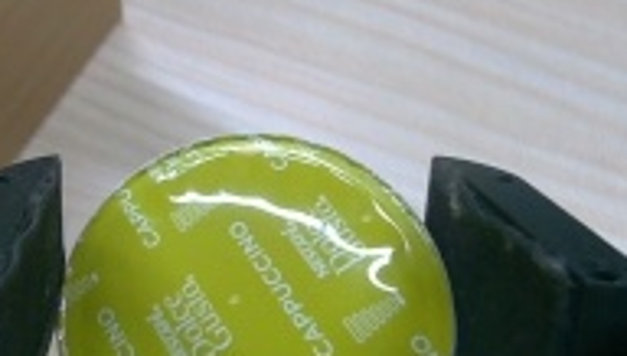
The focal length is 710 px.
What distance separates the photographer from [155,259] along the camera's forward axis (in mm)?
82

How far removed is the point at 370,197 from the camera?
0.087 meters

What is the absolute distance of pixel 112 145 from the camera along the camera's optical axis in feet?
0.625

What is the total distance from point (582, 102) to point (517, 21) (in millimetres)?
33

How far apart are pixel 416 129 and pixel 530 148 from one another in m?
0.031

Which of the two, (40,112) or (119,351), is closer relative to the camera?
(119,351)

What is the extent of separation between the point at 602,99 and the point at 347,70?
7.2cm

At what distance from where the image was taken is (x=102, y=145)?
190 mm

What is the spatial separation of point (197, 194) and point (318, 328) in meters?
0.021

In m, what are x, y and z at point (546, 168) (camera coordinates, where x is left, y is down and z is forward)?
(-0.061, -0.003, 0.204)

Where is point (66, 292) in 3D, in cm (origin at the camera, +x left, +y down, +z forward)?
(3.0, 1.4, 8.4)

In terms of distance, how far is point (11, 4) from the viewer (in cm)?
15.2

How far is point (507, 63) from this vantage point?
22.1 centimetres

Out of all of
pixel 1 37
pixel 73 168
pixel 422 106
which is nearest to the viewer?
pixel 1 37

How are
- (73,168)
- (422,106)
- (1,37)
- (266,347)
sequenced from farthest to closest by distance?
(422,106)
(73,168)
(1,37)
(266,347)

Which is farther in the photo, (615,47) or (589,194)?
(615,47)

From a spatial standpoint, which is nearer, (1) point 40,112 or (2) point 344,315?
(2) point 344,315

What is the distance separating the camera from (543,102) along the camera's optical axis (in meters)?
0.215

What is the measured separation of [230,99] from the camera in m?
0.203

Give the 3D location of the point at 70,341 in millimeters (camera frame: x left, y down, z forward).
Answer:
(29, 20, 82)

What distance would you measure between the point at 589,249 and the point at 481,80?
14.4 cm

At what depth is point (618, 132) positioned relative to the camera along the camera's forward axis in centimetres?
21.2

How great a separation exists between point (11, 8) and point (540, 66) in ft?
0.494
